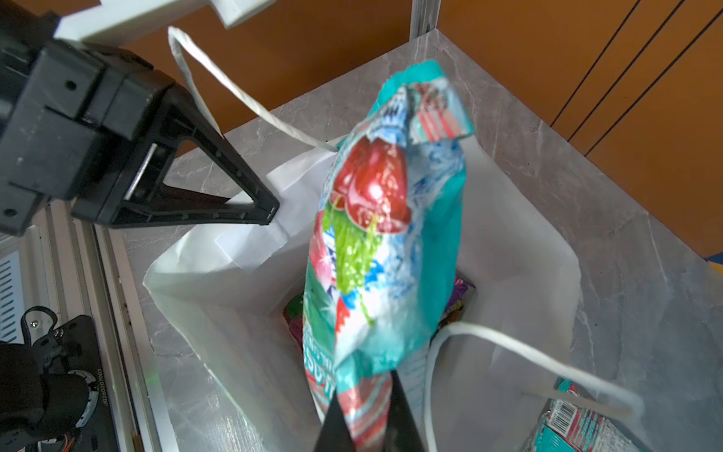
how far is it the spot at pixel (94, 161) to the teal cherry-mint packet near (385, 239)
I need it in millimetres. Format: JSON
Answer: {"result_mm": 126}
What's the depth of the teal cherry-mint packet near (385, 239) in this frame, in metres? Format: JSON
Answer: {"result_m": 0.068}
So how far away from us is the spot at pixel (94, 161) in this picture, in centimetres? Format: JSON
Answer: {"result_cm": 12.1}
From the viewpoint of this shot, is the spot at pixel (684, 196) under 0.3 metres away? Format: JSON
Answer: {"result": false}
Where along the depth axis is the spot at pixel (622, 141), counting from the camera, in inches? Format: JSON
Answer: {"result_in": 16.9}
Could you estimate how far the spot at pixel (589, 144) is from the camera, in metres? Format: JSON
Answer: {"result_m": 0.476}
